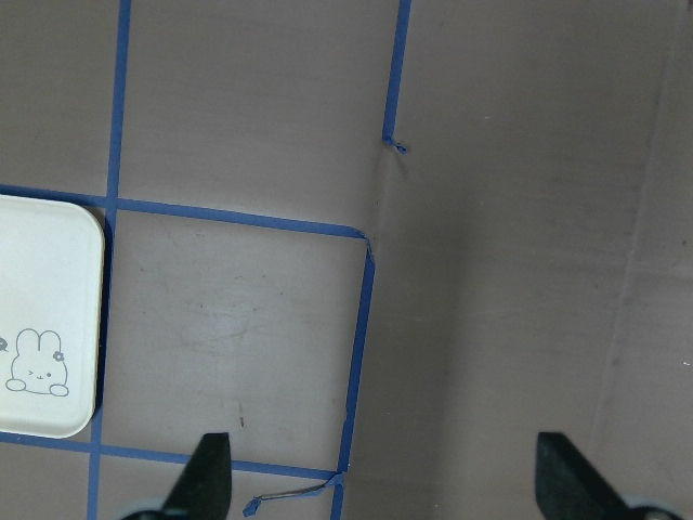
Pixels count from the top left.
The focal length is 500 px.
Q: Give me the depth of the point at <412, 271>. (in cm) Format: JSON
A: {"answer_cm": 46.6}
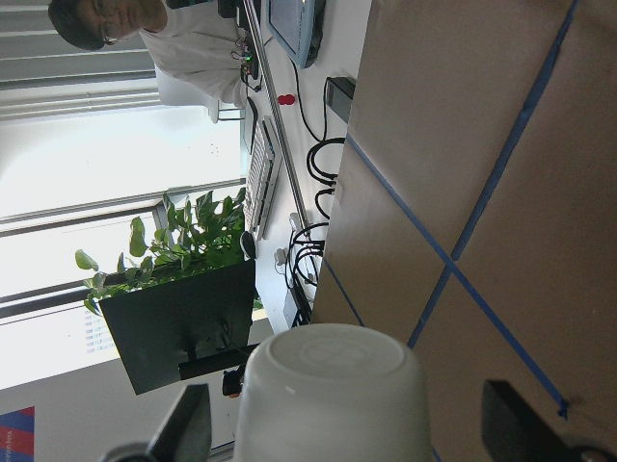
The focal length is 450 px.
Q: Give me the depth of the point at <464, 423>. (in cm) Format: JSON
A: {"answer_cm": 48.0}
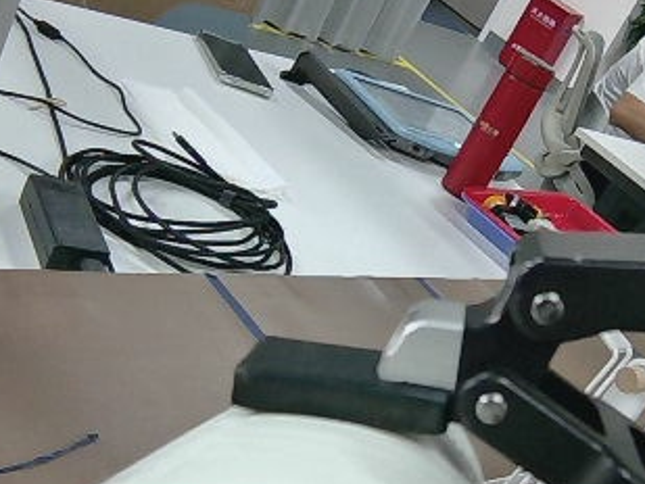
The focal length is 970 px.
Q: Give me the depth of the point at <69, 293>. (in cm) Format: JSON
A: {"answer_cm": 63.6}
